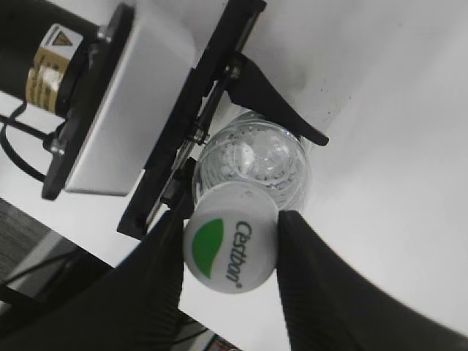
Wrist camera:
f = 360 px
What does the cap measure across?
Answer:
29mm
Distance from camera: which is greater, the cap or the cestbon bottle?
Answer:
the cestbon bottle
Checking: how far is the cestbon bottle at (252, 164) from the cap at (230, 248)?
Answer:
70mm
